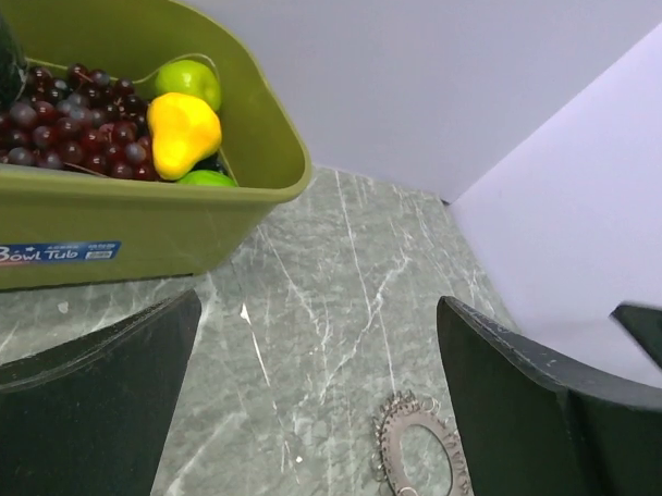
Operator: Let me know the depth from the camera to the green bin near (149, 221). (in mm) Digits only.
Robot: 326
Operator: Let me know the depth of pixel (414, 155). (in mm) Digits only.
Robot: 836
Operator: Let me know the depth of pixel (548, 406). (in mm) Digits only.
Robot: 72
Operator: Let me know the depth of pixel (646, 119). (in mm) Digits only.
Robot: 749
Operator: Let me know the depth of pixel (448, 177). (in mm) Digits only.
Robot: 943
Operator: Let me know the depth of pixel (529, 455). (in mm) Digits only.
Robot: 78
